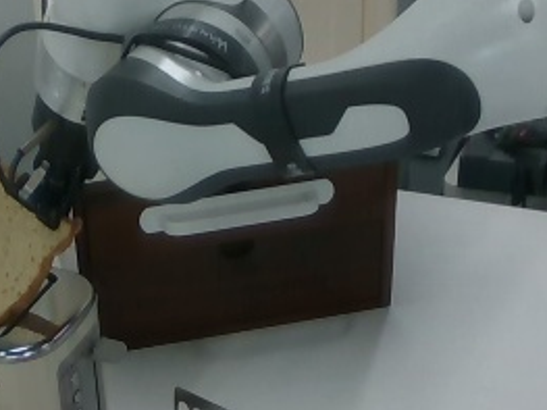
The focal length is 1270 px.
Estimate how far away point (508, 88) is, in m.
0.699
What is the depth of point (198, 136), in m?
0.778
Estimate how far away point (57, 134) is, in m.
0.979
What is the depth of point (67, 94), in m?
0.928
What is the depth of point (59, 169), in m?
1.017
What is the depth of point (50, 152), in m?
0.999
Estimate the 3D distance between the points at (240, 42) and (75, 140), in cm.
19.4
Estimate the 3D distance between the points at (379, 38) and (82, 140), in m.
0.309
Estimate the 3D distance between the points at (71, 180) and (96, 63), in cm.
15.8
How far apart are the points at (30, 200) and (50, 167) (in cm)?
3.2
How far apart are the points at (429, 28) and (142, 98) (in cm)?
17.9
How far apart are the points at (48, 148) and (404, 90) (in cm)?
36.1
